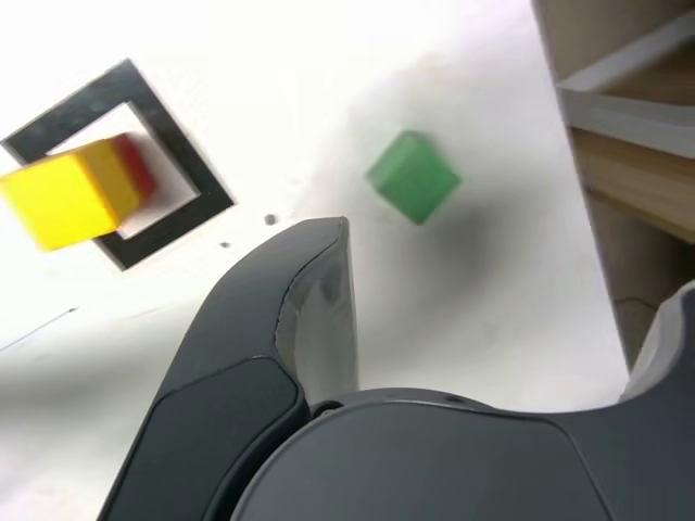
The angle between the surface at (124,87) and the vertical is 90 degrees.
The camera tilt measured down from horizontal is 63 degrees.
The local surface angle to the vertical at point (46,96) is 90 degrees.
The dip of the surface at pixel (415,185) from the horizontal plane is 4 degrees.
